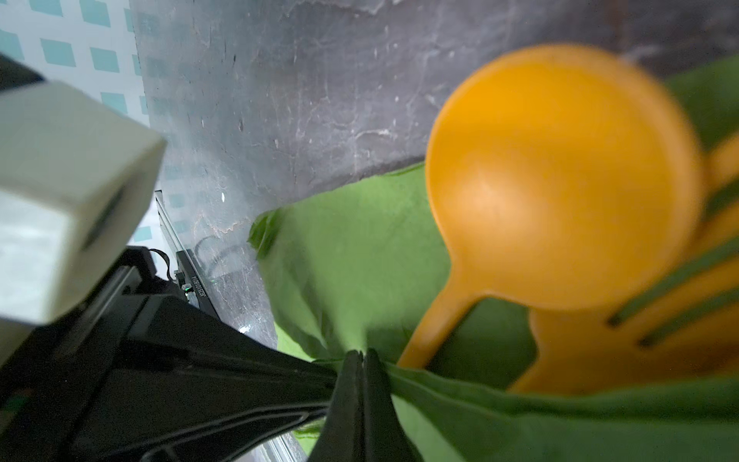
Input: What planar move lines the claw up with the thin green paper napkin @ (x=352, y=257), no forward motion? No need to be exact.
Output: Left: 0.00 m; up: 0.03 m
Input: Robot self-check: advance 0.041 m in gripper direction; still short of the thin green paper napkin? True or false?
Output: False
